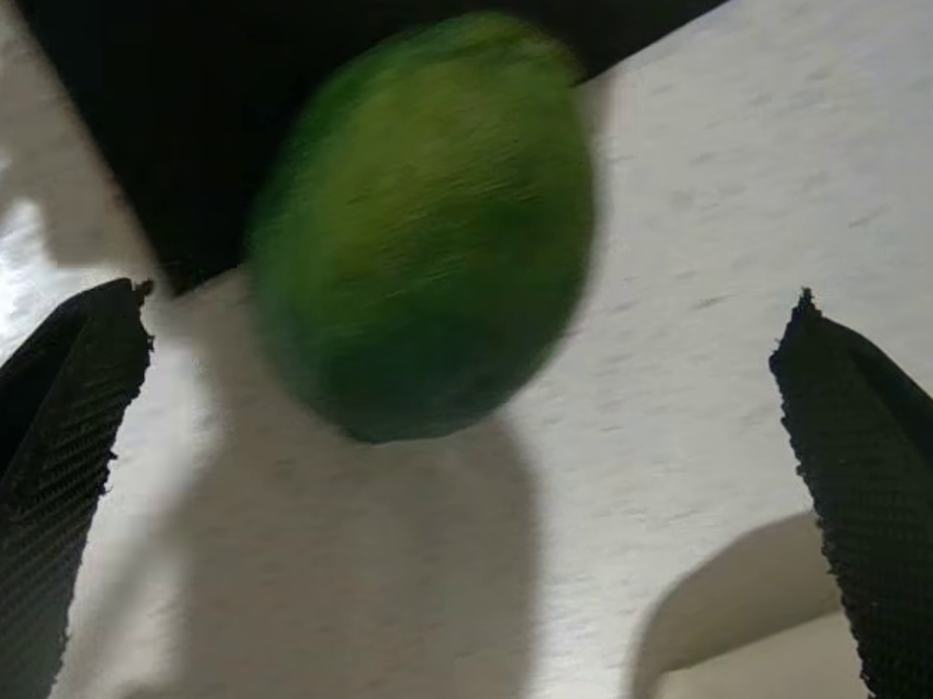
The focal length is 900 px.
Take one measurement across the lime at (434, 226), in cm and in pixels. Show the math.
True size ~ 6.4 cm
Endpoints: (245, 246), (597, 210)
Size in the image = sqrt((597 - 245)**2 + (246 - 210)**2) = 354 px
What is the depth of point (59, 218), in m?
0.167
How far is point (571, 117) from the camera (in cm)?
14.9
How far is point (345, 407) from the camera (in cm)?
16.3
